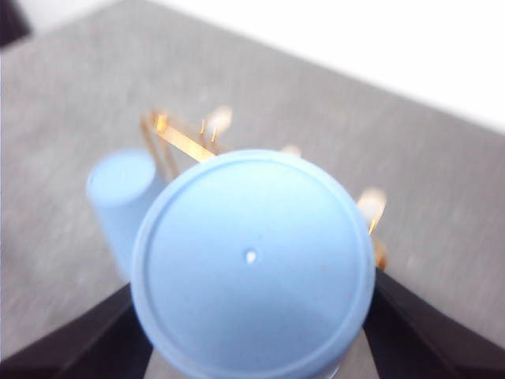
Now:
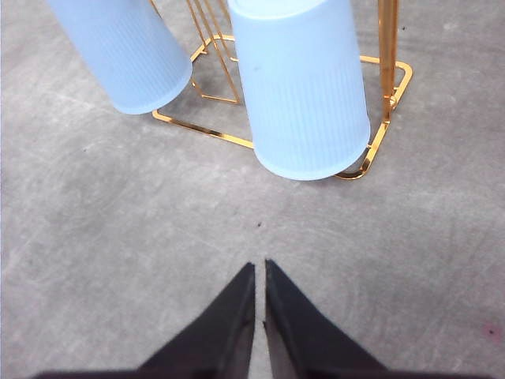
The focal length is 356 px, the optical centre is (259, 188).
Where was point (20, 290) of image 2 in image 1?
out of view
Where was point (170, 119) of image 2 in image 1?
hidden
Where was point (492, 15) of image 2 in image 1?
[449, 257]
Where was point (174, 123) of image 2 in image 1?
hidden
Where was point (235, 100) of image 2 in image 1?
hidden
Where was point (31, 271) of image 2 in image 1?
out of view
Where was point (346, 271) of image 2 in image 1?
out of view
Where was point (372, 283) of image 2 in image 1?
out of view
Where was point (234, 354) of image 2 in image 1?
on the gripper
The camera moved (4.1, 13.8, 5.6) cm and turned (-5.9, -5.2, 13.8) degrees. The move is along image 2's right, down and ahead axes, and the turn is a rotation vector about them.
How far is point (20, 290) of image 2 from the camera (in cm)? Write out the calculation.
Same point in image 1: out of view, so can't triangulate
Depth by eye: about 29.8 cm
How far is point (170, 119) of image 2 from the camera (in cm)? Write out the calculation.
Same point in image 1: hidden, so can't triangulate
Depth by eye: about 36.1 cm
